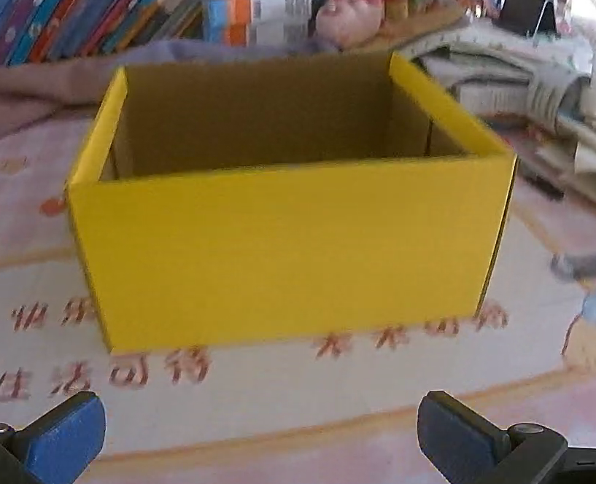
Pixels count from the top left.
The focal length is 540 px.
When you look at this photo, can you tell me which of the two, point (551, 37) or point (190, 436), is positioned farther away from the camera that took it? point (551, 37)
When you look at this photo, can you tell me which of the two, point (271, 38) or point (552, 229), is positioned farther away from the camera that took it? point (271, 38)
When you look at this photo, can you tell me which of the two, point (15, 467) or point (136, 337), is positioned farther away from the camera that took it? point (136, 337)
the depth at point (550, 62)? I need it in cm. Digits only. 55.4
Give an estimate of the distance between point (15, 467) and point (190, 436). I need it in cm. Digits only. 21.5
